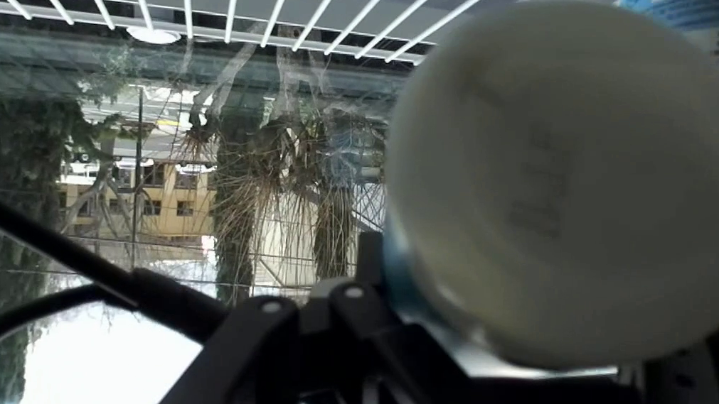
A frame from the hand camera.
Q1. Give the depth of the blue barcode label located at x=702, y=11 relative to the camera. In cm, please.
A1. Around 19.0 centimetres.

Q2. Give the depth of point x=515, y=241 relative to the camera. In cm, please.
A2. Around 8.9 centimetres.

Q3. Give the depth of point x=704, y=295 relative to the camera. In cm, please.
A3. Around 8.5 centimetres.

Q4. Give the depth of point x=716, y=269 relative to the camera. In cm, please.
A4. Around 8.6 centimetres.

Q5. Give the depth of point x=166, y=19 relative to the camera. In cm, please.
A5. Around 34.7 centimetres.

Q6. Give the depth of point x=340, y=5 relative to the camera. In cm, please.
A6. Around 32.6 centimetres.

